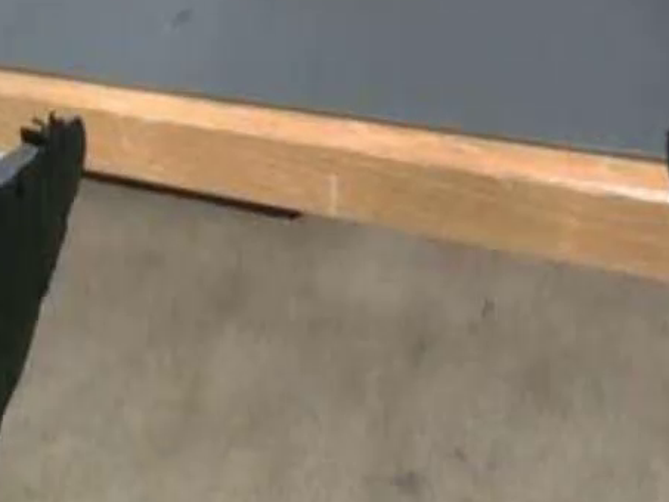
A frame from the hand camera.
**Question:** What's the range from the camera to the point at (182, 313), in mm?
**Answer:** 1174 millimetres.

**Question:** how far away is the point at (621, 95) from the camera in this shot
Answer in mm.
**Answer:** 207 millimetres.

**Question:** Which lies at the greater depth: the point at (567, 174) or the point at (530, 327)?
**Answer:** The point at (530, 327).

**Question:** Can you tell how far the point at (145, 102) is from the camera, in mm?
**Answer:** 230 millimetres.

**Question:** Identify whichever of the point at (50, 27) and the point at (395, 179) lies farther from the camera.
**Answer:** The point at (50, 27).

